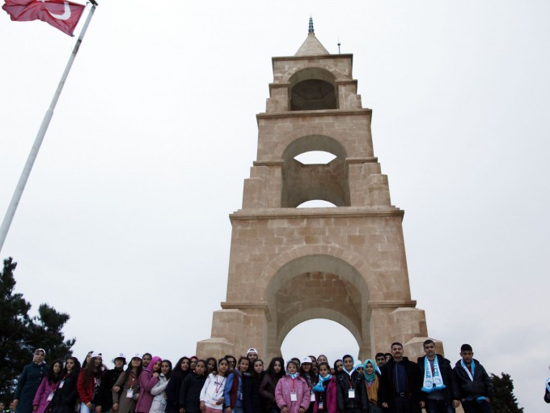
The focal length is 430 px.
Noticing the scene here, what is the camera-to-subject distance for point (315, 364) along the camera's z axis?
865cm

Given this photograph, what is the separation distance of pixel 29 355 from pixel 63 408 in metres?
18.4

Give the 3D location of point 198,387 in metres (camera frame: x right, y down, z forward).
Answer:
(-1.37, 3.24, 7.77)

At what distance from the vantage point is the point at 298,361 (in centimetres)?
816

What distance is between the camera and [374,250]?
1204 centimetres

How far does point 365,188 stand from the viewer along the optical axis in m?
13.8

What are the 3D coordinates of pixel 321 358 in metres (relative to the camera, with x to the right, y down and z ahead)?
(0.92, 3.00, 8.57)

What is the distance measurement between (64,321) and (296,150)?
1867 cm

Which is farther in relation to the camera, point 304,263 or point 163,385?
point 304,263

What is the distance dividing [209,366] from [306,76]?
13108mm

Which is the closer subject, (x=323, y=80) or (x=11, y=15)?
(x=11, y=15)

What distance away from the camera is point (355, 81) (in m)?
16.8

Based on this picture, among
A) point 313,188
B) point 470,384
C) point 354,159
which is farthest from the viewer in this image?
point 313,188

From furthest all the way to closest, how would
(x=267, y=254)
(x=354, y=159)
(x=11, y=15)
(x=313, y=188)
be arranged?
(x=313, y=188), (x=354, y=159), (x=267, y=254), (x=11, y=15)

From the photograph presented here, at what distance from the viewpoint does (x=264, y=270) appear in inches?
471

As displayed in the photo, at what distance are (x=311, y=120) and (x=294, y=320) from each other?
7.65 m

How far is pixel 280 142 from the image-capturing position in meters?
15.2

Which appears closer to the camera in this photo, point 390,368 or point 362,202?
point 390,368

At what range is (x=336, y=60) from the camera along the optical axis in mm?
17526

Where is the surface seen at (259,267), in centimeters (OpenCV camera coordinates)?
(-43, 170, 1206)

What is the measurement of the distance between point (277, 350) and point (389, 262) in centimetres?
646

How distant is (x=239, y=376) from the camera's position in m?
8.01

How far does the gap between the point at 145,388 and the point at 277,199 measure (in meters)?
7.67
